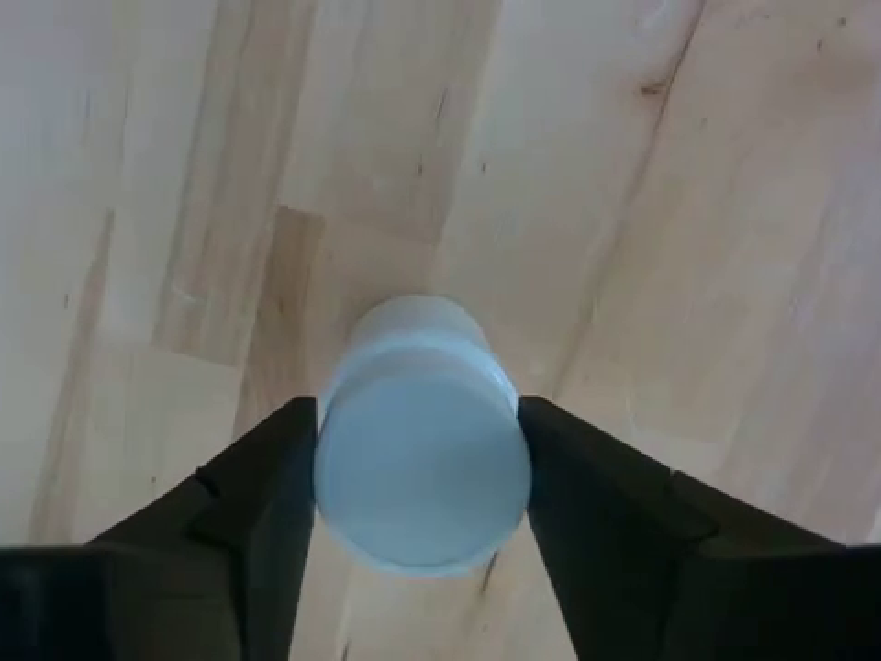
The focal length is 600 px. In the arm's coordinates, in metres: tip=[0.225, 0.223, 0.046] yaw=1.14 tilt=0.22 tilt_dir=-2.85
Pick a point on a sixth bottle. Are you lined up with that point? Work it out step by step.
Sixth bottle: pixel (421, 458)
Spot straight below the gripper: (428, 431)
Gap right in the image ≈ 0.000 m
Gap up in the image ≈ 0.000 m
Image right, in the arm's axes = (cos(yaw), sin(yaw)) = (cos(1.14), sin(1.14)) = (0.418, 0.909)
Image up, in the arm's axes = (-sin(yaw), cos(yaw)) = (-0.909, 0.418)
Move = gap right * image right + gap up * image up = 0.000 * (0.418, 0.909) + 0.000 * (-0.909, 0.418) = (0.000, 0.000) m
New position = tip + move = (0.225, 0.223) + (0.000, 0.000) = (0.225, 0.223) m
Distance to move = sqrt(0.000^2 + 0.000^2) = 0.000 m
Lined up (within 0.02 m)? 0.000 < 0.02, so yes
